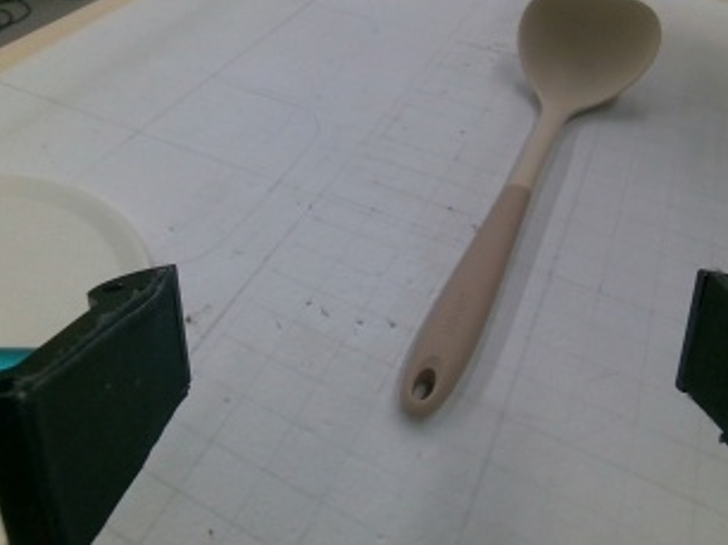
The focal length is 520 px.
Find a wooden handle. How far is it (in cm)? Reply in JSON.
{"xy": [453, 327], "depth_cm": 21.3}
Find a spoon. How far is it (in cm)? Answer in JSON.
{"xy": [588, 32], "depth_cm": 33.6}
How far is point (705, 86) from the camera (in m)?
0.373
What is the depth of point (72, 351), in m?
0.063
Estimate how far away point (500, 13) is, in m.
0.437
